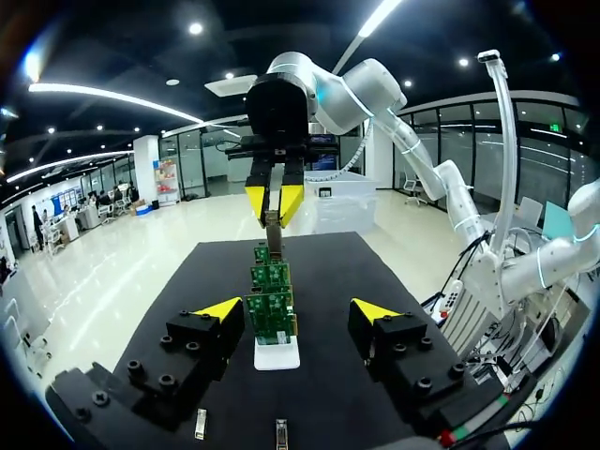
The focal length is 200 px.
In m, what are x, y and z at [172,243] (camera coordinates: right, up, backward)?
(-1.996, -0.233, -2.584)

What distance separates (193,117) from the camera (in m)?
4.153

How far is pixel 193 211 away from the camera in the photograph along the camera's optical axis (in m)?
4.190

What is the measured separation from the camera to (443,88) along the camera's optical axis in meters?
2.357

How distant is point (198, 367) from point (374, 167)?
18.312 ft

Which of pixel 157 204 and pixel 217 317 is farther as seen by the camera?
pixel 157 204

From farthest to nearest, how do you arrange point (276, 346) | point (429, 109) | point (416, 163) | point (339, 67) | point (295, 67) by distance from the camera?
1. point (429, 109)
2. point (339, 67)
3. point (416, 163)
4. point (276, 346)
5. point (295, 67)

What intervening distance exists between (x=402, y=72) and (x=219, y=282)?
394.0 centimetres

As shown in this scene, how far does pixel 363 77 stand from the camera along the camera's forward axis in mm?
261

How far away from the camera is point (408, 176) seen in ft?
14.916

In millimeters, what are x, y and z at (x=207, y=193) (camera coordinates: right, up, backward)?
(-2678, 983, -5104)

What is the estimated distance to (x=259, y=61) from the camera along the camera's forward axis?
7.274 ft

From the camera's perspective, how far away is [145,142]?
417.6cm

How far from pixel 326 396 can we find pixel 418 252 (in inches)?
93.58

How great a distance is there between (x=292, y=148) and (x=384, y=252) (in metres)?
2.258

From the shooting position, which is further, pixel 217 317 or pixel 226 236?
pixel 226 236

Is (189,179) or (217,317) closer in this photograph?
(217,317)

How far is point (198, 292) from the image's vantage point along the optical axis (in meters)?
0.471

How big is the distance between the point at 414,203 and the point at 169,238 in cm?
533.3

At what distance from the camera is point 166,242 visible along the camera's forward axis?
2619 millimetres

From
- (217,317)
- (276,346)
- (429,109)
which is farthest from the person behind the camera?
(429,109)

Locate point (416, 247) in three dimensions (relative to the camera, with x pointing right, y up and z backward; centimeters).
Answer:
(150.7, -24.7, -227.6)

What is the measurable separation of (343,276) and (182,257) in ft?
7.705
